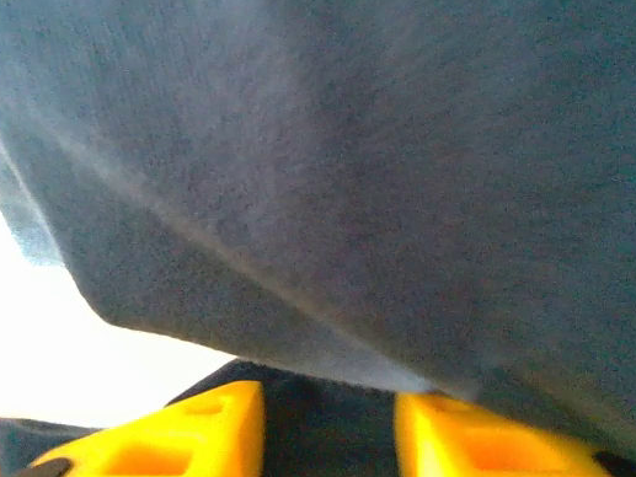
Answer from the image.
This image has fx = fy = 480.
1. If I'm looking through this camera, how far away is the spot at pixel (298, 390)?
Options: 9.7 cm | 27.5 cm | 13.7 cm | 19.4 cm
9.7 cm
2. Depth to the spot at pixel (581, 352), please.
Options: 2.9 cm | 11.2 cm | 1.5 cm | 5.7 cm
5.7 cm
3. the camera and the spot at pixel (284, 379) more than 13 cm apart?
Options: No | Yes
No
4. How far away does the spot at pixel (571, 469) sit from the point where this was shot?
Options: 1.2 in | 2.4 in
2.4 in
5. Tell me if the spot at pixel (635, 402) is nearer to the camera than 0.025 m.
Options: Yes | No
No
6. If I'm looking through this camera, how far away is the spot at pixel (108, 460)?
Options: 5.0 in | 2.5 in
2.5 in
